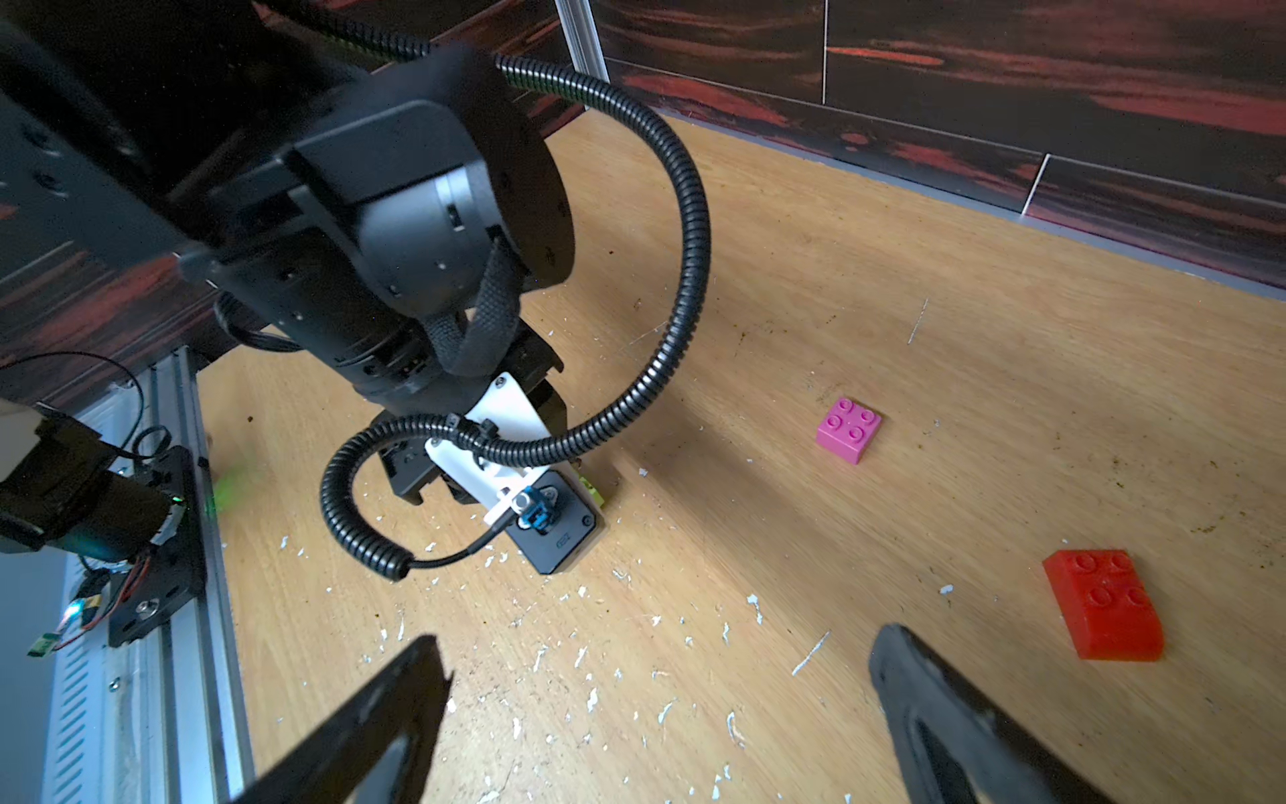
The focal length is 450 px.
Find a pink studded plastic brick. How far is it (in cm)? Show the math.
Position in the image: (850, 425)
Opposite edges: (833, 452), (861, 406)
Size in pixels = √((861 - 833)² + (452 - 406)²) = 54 px
Real size ≈ 3.6 cm
Distance from the camera = focal length · real size / size in pixels = 450 · 3.6 / 54 = 30.0 cm
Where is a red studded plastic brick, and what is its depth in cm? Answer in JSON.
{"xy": [1114, 624], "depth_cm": 22.3}
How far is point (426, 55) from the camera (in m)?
0.135
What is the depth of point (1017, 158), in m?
0.403
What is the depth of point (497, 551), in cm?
34.3
